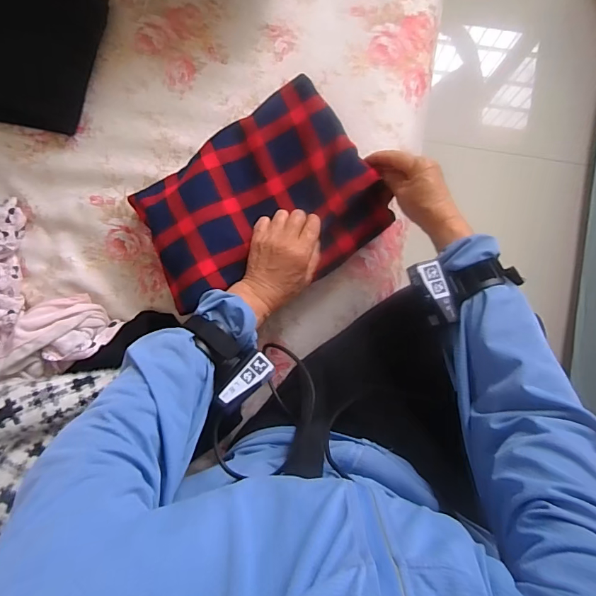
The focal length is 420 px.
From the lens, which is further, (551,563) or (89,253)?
(89,253)

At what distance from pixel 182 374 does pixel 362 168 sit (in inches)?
12.58

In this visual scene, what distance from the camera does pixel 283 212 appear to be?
496 mm

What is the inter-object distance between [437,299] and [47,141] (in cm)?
57.6

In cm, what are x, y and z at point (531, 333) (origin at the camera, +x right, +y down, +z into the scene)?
(22.1, 3.3, 39.4)

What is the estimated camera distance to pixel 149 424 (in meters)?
0.353

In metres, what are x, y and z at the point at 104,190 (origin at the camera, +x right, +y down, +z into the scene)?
(-0.273, -0.152, 0.586)

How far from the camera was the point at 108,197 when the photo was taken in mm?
585

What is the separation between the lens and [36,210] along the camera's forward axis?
23.01 inches

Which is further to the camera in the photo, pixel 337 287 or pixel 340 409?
pixel 337 287

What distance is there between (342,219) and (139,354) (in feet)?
0.932

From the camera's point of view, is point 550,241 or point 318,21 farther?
point 550,241

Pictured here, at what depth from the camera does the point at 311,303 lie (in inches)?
22.77

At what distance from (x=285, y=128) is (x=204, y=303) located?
0.770ft

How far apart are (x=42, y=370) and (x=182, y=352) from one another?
0.268 m

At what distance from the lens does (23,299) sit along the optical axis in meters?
0.569

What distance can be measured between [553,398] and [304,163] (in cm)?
36.5

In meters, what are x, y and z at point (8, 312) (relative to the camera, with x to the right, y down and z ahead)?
(-0.379, 0.019, 0.544)

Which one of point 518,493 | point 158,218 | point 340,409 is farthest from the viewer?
point 158,218

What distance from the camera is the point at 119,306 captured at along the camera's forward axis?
57.9cm

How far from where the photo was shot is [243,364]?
44.0cm

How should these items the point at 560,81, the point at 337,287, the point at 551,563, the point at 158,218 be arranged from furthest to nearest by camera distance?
the point at 560,81
the point at 337,287
the point at 158,218
the point at 551,563

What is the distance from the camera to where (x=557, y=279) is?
1.047 m
